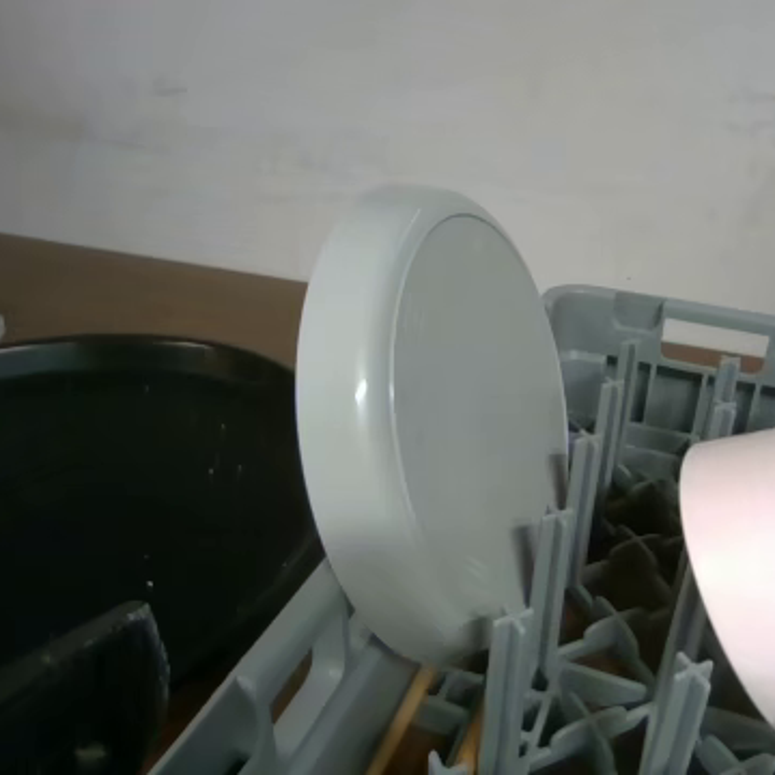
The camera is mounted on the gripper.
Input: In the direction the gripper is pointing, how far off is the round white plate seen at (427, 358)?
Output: Projected onto the approach axis, the distance from the fingertips to the round white plate seen at (427, 358) comes to 13.4 cm.
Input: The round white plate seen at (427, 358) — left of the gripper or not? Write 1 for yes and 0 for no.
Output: 1
